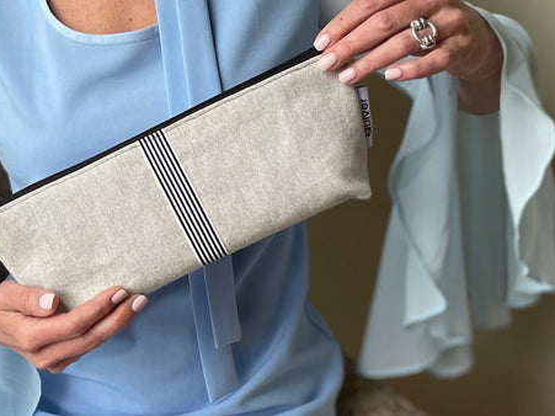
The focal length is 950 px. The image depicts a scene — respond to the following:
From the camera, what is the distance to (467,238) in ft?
4.31

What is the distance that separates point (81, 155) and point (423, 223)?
0.45m

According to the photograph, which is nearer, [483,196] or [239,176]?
[239,176]

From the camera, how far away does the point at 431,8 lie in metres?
0.83

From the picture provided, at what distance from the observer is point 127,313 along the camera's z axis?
793 millimetres

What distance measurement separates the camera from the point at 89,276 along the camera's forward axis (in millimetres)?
794

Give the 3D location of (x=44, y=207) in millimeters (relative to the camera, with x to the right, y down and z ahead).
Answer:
(-190, -1, 777)

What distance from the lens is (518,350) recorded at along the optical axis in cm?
147

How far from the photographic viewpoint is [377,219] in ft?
4.96

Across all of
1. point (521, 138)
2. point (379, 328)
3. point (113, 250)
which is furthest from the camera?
point (379, 328)

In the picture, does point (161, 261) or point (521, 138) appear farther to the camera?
point (521, 138)

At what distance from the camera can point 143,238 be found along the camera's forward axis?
79 cm

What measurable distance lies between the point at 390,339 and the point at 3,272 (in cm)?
51

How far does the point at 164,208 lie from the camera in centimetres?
78

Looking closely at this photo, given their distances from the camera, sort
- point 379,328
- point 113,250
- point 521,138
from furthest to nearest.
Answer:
1. point 379,328
2. point 521,138
3. point 113,250

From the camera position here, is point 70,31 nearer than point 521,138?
Yes

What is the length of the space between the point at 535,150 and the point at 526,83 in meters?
0.09

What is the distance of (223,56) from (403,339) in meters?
0.55

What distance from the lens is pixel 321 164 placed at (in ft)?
2.62

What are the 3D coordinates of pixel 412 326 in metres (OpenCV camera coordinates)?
(0.17, 0.15, 1.21)

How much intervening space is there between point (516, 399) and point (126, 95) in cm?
91

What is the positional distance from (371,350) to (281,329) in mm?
292

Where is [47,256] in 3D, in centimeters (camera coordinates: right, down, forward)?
(-19, 4, 79)
